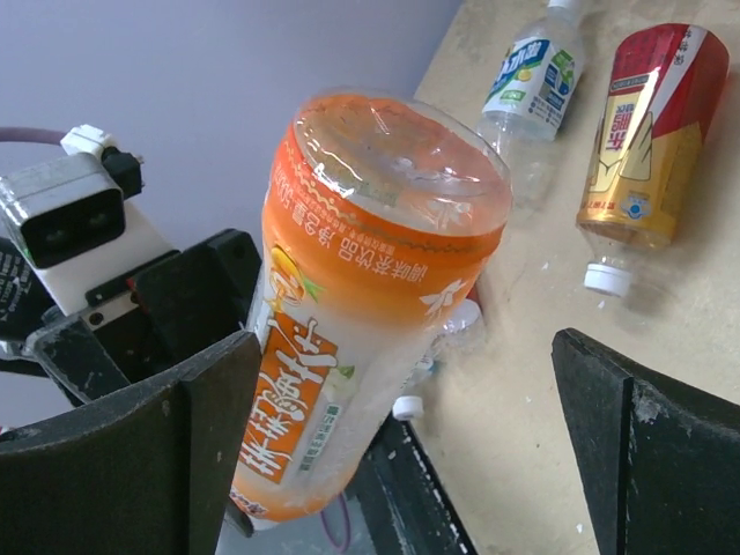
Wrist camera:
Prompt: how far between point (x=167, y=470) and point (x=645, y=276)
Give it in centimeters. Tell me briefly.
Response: Roughly 35 cm in a straight line.

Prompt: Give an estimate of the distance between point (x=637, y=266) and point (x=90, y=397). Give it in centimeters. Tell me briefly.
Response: Around 35 cm, point to point.

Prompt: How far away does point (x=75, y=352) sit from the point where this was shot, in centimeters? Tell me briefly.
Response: Estimated at 22 cm.

